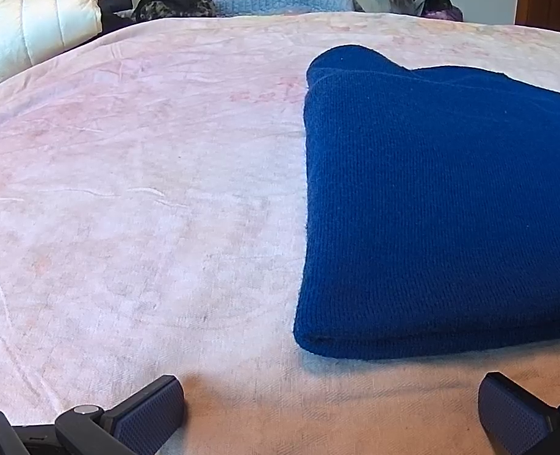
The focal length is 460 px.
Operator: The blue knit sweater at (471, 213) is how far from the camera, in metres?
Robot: 0.166 metres
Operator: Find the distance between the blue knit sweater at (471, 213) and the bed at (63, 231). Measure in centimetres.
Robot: 19.6 centimetres
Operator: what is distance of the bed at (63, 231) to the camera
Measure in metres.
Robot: 0.222 metres
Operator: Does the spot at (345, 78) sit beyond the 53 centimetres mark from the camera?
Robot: No
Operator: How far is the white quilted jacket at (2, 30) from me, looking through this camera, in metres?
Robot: 0.571 metres
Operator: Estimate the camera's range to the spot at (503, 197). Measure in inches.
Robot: 6.7 inches
